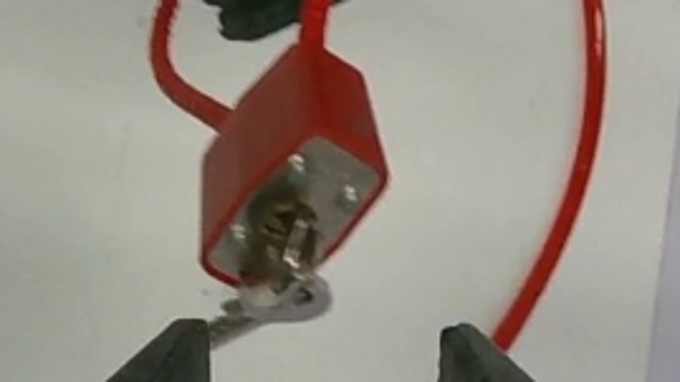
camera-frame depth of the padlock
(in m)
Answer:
Depth: 0.148 metres.
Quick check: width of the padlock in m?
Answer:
It measures about 0.041 metres.
